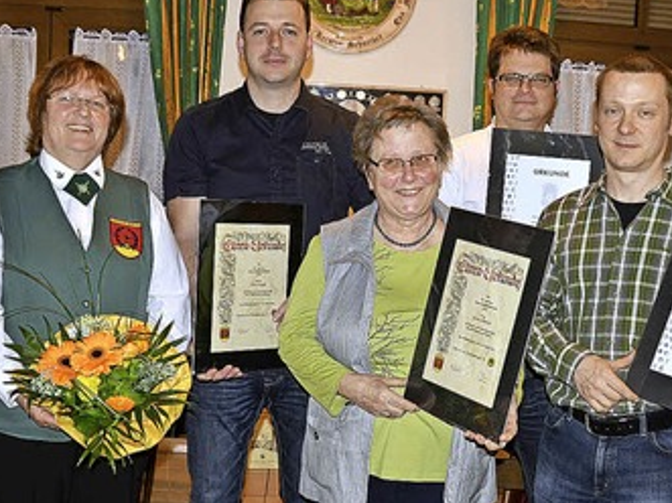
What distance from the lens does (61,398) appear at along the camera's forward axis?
225cm

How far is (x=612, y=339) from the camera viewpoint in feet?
7.33

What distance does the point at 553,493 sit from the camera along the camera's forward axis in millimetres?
2371

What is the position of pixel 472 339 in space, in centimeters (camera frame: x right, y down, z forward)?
(30, 19, 222)

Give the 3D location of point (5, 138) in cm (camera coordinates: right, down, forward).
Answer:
(-176, -60, 545)

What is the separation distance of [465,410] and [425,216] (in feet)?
1.61

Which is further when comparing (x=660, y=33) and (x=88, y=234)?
(x=660, y=33)

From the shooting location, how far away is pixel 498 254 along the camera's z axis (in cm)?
219

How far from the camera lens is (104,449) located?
228 cm

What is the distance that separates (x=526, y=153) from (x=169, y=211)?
3.42 ft

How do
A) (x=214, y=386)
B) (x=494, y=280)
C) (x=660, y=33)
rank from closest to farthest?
(x=494, y=280) < (x=214, y=386) < (x=660, y=33)

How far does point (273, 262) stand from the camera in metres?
2.78

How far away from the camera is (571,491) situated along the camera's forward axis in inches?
91.7

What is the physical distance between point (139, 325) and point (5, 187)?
46 centimetres

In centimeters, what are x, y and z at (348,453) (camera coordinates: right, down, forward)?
(3, 47, 237)

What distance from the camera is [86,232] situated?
248cm

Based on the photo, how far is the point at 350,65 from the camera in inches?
212

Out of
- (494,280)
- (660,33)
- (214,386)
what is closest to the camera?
(494,280)

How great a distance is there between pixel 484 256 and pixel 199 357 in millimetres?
891

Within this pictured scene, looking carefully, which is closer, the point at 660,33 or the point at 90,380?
the point at 90,380

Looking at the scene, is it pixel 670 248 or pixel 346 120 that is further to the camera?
pixel 346 120

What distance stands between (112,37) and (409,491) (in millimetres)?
3759

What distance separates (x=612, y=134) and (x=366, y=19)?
10.7 ft
